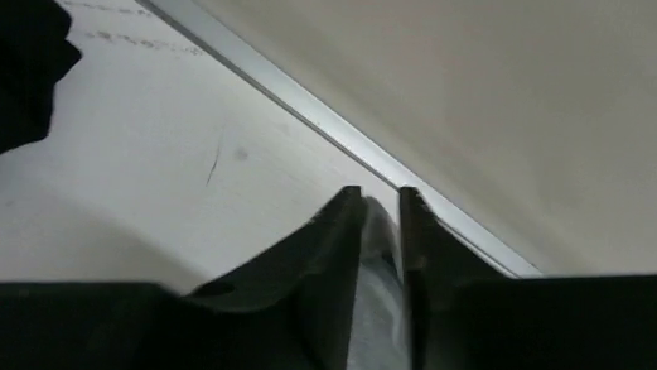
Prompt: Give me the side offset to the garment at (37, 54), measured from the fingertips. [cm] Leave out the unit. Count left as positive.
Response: 16.3

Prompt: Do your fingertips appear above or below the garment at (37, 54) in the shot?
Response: below

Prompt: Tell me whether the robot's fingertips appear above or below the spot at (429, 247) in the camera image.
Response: above

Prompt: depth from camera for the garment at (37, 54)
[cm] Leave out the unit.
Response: 23.0

